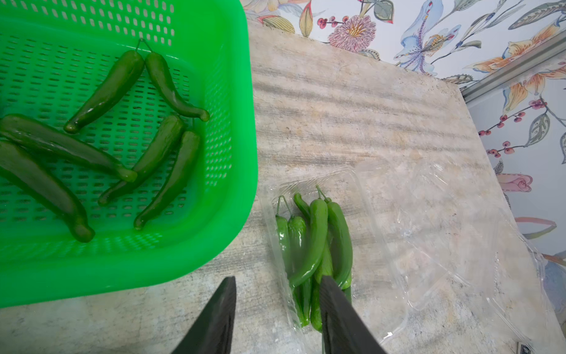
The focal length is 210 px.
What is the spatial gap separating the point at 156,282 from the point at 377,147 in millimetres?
361

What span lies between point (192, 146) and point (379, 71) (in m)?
0.42

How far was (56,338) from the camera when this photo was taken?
156mm

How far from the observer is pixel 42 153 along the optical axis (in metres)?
0.17

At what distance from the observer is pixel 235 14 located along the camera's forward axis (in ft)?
0.63

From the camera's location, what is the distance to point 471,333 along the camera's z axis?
33.2 centimetres

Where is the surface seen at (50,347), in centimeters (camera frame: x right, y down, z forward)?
(-17.3, 11.9, 15.4)

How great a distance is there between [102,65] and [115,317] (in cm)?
23.3

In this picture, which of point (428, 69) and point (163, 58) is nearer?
point (163, 58)

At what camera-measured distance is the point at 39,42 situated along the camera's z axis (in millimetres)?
197

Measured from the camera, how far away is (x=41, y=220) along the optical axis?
16.6 cm

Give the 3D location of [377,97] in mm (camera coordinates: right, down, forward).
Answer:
(187, -148, 412)

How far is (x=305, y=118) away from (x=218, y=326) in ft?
0.94

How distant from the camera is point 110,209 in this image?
7.37 inches

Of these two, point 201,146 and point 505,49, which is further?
point 505,49

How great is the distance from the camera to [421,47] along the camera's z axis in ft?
1.44

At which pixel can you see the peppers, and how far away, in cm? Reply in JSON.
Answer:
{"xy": [316, 247], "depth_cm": 20.8}

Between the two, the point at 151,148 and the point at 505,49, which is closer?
the point at 151,148
